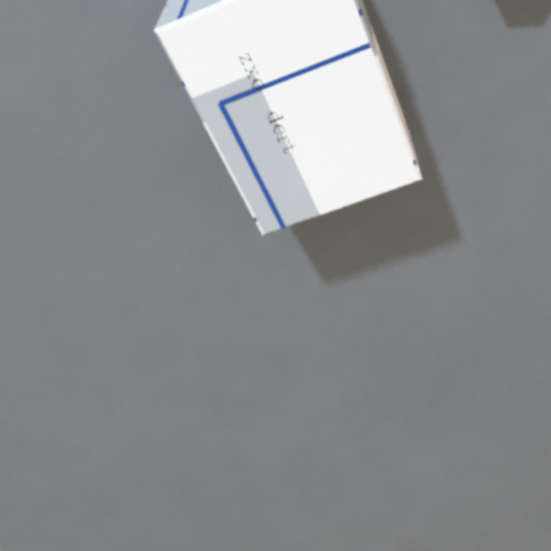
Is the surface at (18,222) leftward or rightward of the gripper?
My answer: left.
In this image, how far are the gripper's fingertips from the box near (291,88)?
Looks like 10.8 cm.
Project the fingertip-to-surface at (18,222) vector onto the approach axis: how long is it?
That'd be 13.1 cm.
